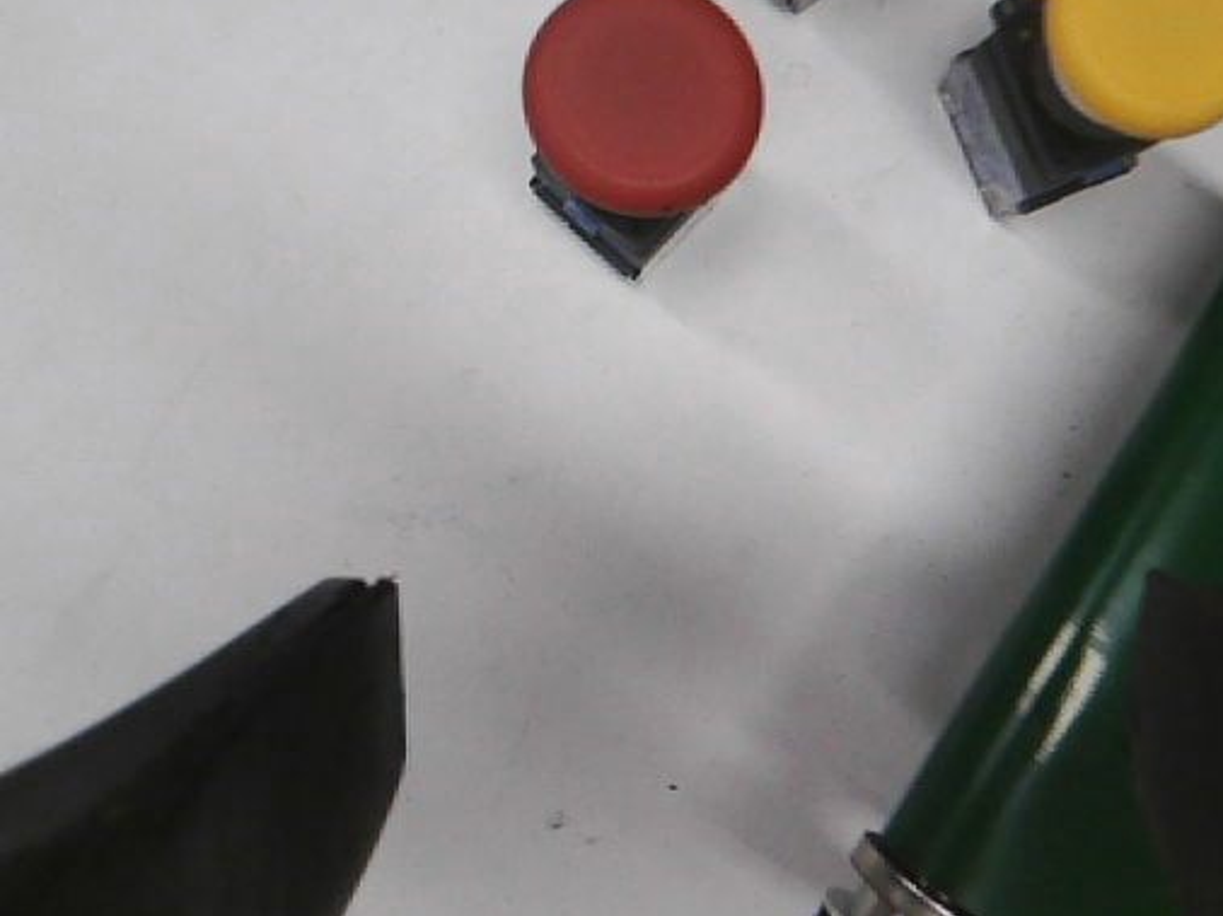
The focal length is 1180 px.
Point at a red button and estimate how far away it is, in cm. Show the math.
Location: (641, 73)
Endpoints: (525, 97), (762, 97)
Size in pixels = 762 - 525 = 237 px
True size ~ 3.7 cm
Distance from the camera = focal length * true size / size in pixels = 1180 * 3.7 / 237 = 18.4 cm
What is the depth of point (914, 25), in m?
0.27
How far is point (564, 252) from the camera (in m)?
0.26
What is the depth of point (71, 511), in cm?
24.4
